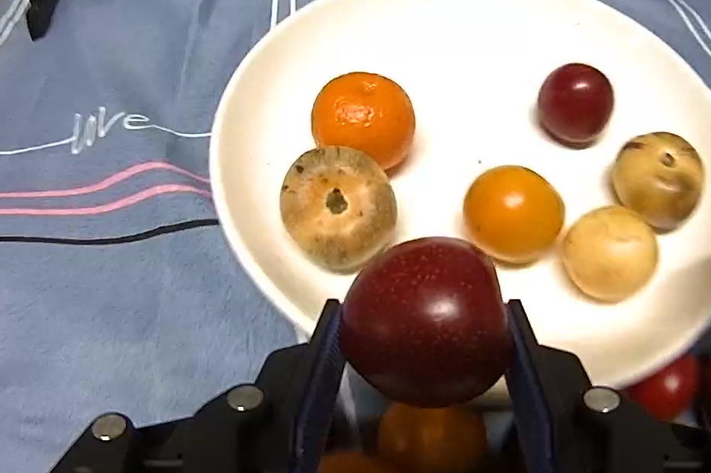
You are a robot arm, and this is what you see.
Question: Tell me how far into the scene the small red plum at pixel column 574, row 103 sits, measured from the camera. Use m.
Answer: 0.208 m, roughly.

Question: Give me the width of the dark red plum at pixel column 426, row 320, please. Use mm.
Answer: I'd say 37 mm.

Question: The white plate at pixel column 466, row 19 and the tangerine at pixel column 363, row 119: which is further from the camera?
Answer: That would be the white plate.

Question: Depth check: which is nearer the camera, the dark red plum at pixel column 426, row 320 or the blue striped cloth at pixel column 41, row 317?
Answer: The dark red plum.

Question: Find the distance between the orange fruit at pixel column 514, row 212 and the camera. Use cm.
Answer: Approximately 16.7 cm.

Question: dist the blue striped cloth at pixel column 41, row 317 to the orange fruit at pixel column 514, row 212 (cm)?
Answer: Looks like 21.7 cm.

